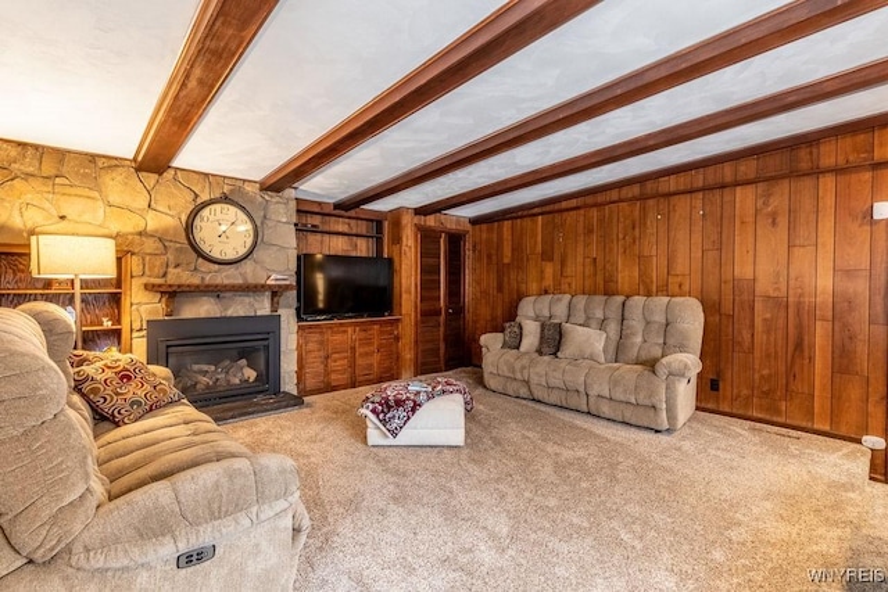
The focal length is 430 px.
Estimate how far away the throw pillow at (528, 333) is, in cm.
461.7
